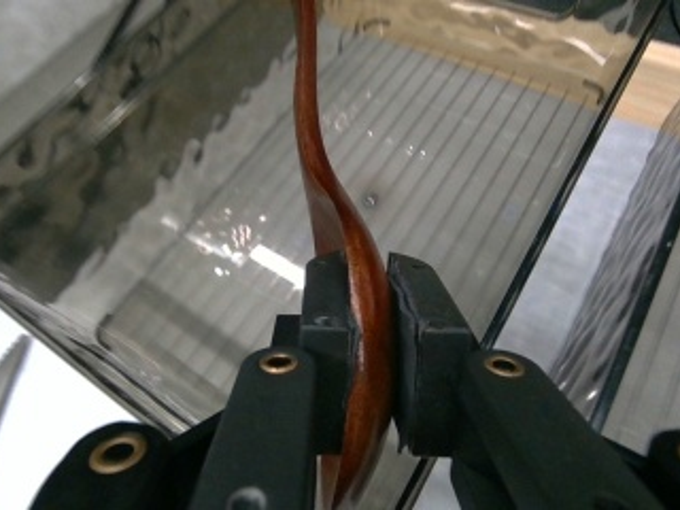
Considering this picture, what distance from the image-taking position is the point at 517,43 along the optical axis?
10.10 inches

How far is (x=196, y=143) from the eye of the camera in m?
0.241

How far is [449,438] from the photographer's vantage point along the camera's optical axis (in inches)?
2.96

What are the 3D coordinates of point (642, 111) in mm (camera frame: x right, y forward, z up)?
(155, 243, 74)

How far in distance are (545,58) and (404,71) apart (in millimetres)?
75

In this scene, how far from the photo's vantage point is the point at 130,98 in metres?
0.199

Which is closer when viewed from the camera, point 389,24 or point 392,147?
point 392,147

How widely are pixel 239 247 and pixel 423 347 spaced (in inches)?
6.52

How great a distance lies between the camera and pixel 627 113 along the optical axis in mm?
244

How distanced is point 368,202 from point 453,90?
9.0 cm

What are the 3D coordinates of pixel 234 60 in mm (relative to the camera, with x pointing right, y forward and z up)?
(-56, 244, 104)

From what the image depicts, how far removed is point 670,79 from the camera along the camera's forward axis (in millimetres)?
249

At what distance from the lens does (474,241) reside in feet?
0.710

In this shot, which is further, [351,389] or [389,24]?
[389,24]

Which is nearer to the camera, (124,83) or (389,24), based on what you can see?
(124,83)

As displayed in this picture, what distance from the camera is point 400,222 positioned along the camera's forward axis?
22.4 centimetres

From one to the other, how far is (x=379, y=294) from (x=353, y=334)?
0.49 inches

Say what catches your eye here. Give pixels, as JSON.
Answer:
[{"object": "wooden spoon", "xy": [336, 224]}]
